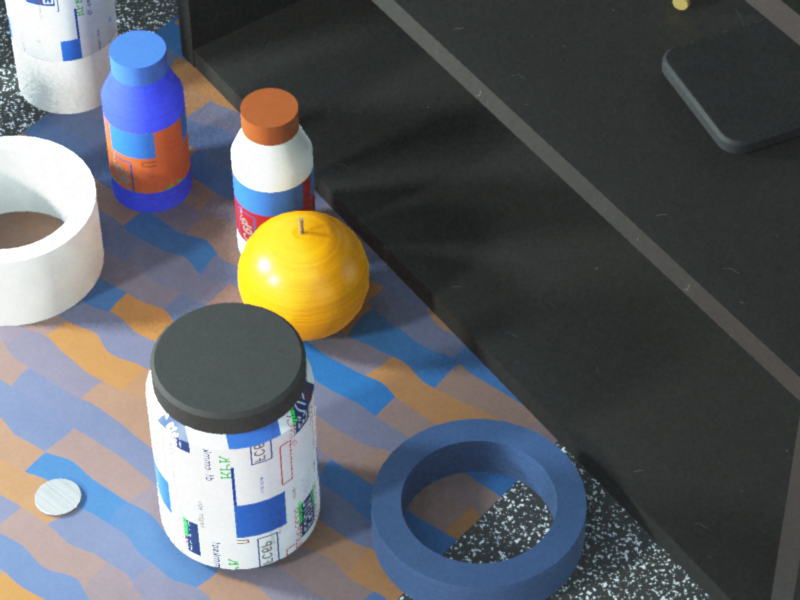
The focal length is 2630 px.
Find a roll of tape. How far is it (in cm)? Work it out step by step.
Pixel: (478, 455)
Edges: (371, 509), (586, 509)
Size in the image = 586 - 371 = 215 px
True size ≈ 10.4 cm
Distance = focal length × true size / size in the image = 2630 × 10.4 / 215 = 127.2 cm
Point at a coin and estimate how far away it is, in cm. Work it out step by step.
Pixel: (58, 497)
Edges: (35, 498), (80, 498)
Size in the image = 80 - 35 = 45 px
True size ≈ 2.2 cm
Distance = focal length × true size / size in the image = 2630 × 2.2 / 45 = 128.6 cm
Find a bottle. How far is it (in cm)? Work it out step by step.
Pixel: (145, 125)
Edges: (105, 125), (185, 117)
Size in the image = √((185 - 105)² + (125 - 117)²) = 80 px
True size ≈ 4.3 cm
Distance = focal length × true size / size in the image = 2630 × 4.3 / 80 = 141.4 cm
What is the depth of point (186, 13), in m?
1.501
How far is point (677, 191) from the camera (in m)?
1.180
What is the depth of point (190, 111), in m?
1.502
